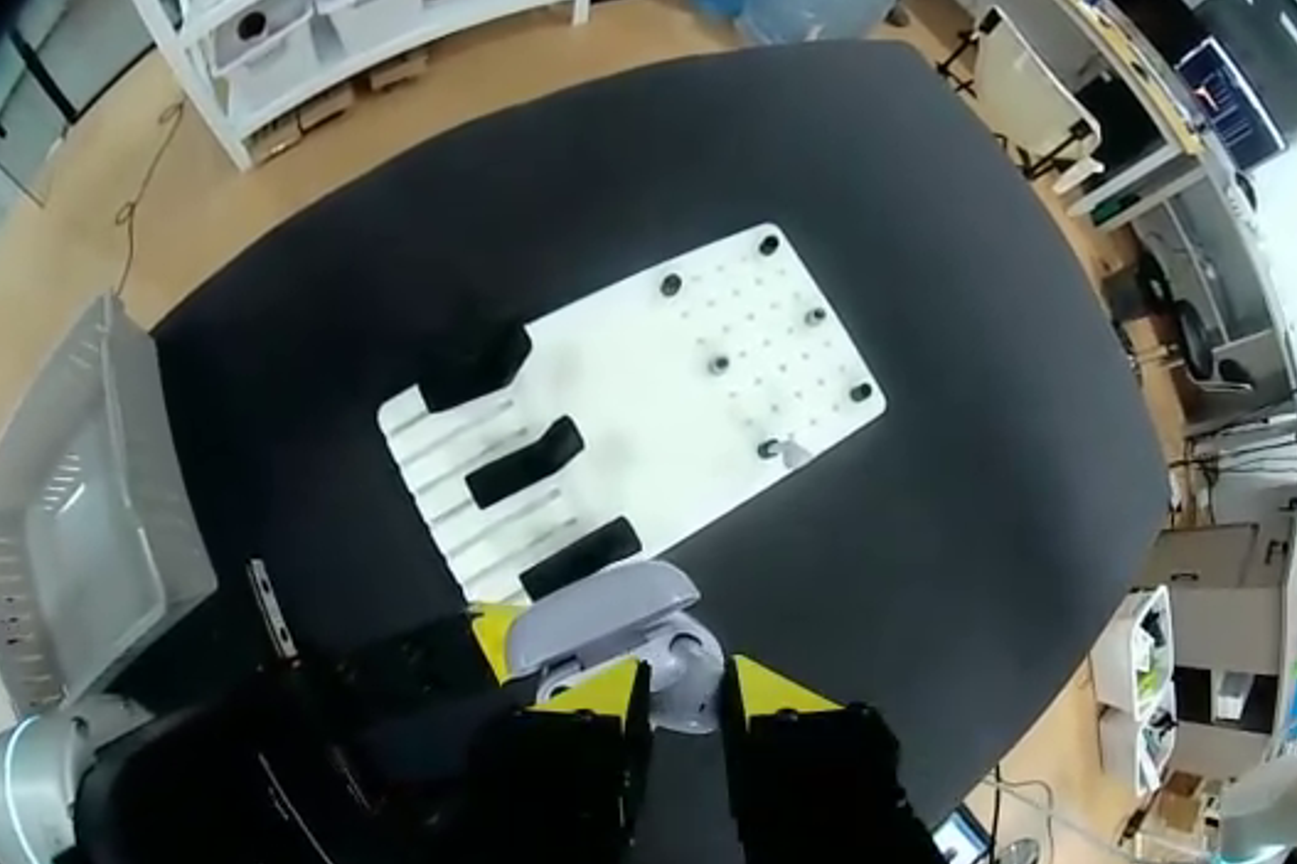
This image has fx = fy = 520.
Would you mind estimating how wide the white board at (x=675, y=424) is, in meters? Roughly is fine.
Close to 0.16 m.

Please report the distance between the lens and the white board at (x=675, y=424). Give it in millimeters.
About 308 mm.

